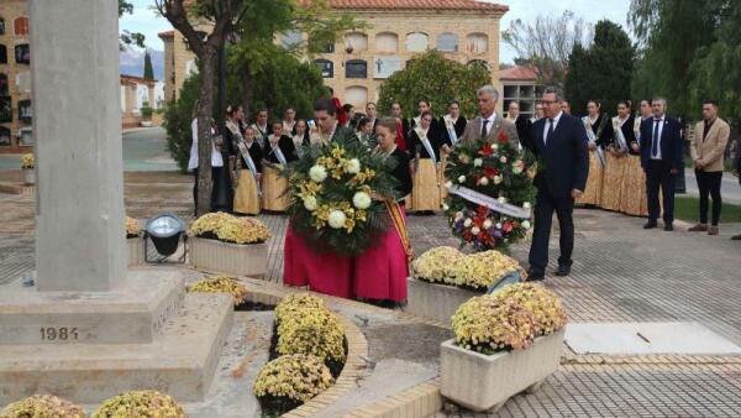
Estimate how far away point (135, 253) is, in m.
9.48
